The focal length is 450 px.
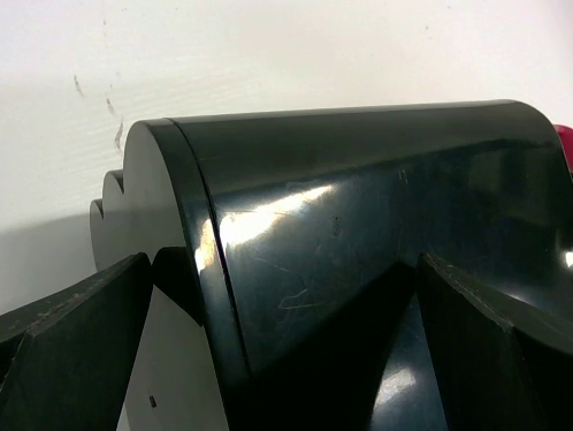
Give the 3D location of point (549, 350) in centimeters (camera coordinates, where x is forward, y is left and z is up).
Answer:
(7.1, -4.3, -2.2)

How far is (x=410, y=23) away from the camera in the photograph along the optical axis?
1.449 feet

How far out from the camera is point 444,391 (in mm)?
122

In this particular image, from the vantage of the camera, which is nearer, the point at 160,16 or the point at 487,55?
the point at 160,16

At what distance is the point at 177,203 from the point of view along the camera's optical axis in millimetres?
116

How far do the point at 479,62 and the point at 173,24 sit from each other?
333 mm

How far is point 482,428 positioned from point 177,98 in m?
0.282

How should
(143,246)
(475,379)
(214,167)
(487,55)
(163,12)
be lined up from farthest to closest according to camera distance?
(487,55)
(163,12)
(143,246)
(214,167)
(475,379)

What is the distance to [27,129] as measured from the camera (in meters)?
0.270

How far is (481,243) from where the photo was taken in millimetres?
162

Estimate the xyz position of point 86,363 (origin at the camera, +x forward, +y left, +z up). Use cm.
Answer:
(10.6, 4.6, -3.4)

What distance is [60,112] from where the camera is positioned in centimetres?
28.0

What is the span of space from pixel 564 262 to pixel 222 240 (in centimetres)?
15.1

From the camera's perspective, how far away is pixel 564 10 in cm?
61.2

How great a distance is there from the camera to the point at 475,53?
1.579 ft

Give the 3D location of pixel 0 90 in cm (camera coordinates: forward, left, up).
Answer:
(26.6, 16.8, 7.3)

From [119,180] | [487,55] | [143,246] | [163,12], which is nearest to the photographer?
[143,246]

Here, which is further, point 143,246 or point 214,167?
point 143,246

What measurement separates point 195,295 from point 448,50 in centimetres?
43.8

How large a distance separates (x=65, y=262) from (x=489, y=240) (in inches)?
9.09

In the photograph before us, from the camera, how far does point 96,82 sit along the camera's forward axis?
0.962 ft

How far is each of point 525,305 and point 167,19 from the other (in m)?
0.310

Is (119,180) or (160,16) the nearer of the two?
(119,180)
